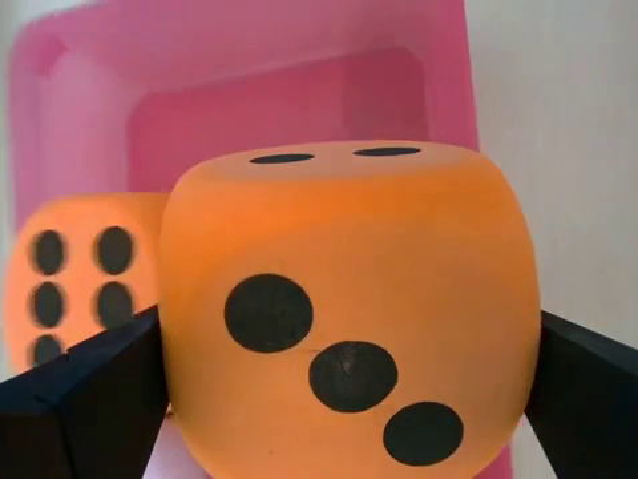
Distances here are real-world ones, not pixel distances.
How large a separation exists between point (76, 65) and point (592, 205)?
29.2 centimetres

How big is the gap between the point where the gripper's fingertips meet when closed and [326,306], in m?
0.035

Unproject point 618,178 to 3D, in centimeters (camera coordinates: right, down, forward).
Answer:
(13.6, -2.7, 20.3)

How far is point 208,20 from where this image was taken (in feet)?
0.787

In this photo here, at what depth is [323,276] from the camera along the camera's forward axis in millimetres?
75

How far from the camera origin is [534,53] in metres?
0.212

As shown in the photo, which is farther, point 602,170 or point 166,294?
point 602,170

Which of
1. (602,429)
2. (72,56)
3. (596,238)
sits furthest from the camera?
(72,56)

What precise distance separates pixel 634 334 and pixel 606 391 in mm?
157

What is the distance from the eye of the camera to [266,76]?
23.6 centimetres

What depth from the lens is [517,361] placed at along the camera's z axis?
81mm

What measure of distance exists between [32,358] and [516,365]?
16.6 centimetres

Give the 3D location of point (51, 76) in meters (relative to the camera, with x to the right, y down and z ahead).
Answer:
(-0.165, -0.100, 0.253)

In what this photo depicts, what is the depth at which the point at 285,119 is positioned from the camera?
23.3 cm

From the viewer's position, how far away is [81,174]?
0.823 feet

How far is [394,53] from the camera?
22.5cm

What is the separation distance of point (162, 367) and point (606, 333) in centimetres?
19.9

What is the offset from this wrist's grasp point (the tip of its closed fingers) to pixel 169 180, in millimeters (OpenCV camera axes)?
(-90, -54, 134)

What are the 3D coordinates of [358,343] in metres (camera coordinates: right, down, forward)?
(0.007, 0.019, 0.077)

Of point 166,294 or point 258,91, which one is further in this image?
point 258,91

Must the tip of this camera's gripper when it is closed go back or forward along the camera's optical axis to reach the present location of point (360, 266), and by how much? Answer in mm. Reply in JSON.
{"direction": "back", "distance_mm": 35}

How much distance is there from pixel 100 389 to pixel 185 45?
0.745 feet

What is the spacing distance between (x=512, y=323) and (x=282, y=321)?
0.041 meters

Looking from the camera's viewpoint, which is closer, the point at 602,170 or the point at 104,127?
the point at 602,170

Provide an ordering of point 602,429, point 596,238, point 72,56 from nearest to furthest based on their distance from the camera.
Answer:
point 602,429 → point 596,238 → point 72,56

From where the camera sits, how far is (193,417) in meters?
0.082

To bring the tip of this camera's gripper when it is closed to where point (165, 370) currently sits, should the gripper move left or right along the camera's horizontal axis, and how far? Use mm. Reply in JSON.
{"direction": "left", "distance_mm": 36}
